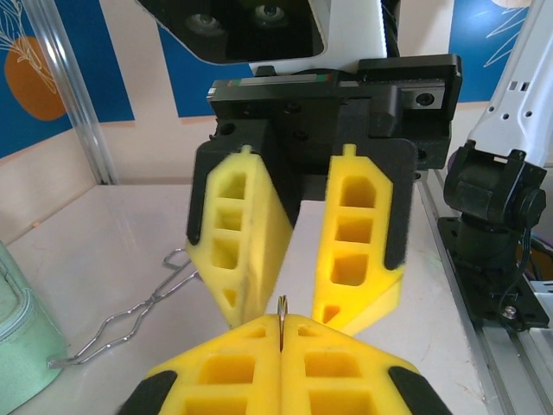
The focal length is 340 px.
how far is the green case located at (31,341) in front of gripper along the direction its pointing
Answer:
It's 15.7 centimeters.
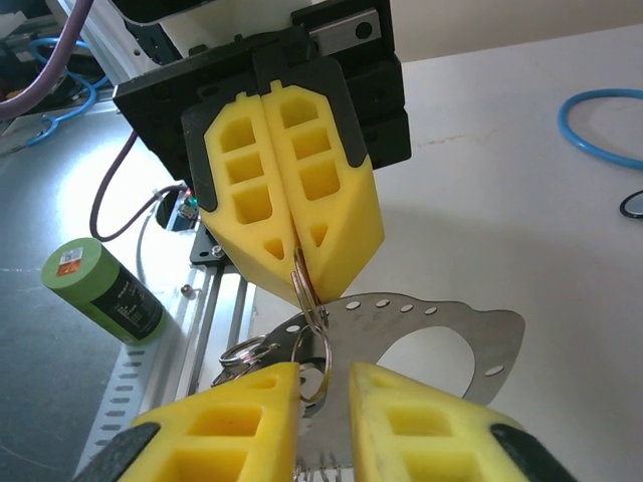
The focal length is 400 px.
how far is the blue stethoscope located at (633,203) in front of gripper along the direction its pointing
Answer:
It's 26.5 centimeters.
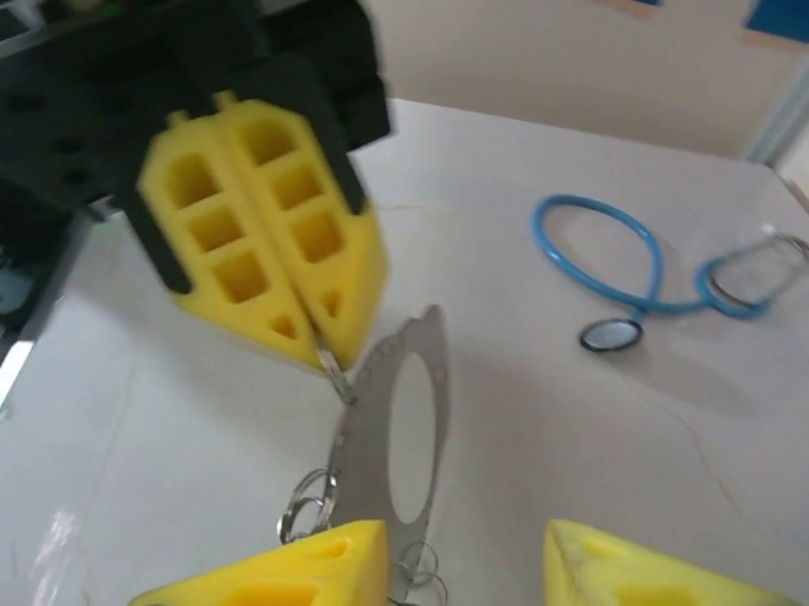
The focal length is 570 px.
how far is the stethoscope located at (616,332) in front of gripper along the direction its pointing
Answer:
It's 30.6 centimeters.
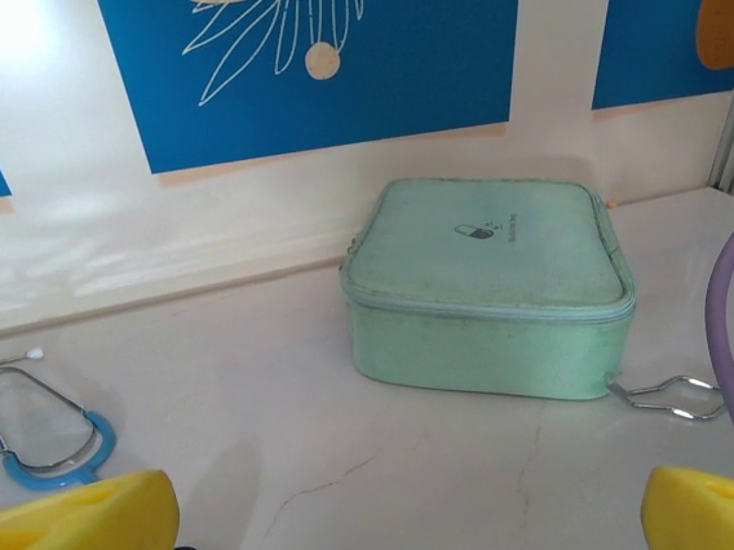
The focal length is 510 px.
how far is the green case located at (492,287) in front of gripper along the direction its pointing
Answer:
It's 27.4 centimeters.
